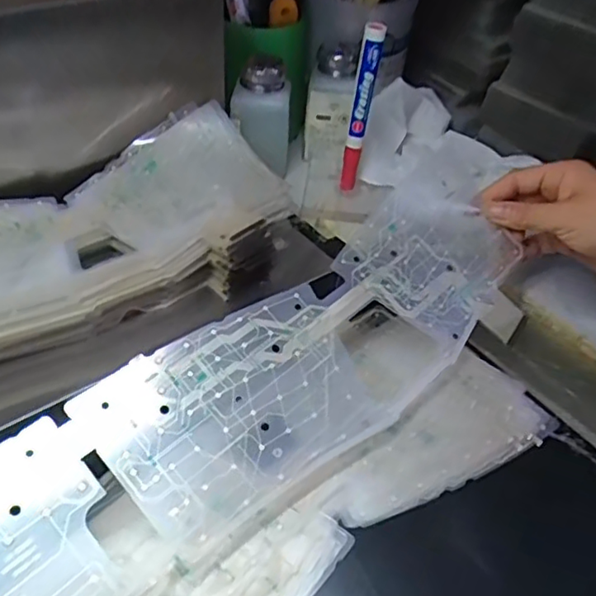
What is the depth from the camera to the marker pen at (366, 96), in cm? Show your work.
Edge pixels: (376, 21), (343, 191)
Physical span parallel to the image plane: about 14.7 cm
Span in the image = sqrt((376 - 343)^2 + (191 - 21)^2) = 173 px
Focal length: about 590 px
Depth = focal length * physical span / span in the image = 590 * 14.7 / 173 = 50.1 cm
